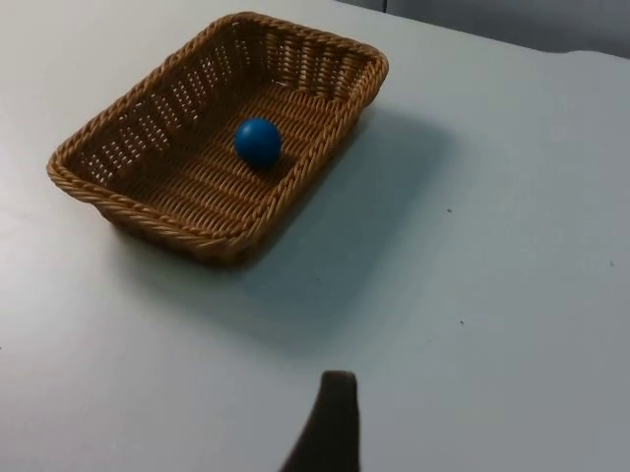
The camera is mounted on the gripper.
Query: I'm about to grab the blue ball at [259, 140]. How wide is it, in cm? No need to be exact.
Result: 5 cm
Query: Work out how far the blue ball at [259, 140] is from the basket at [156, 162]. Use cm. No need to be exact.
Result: 11 cm
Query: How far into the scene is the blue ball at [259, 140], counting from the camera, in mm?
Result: 538 mm
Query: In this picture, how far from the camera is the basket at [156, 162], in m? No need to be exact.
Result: 0.57 m
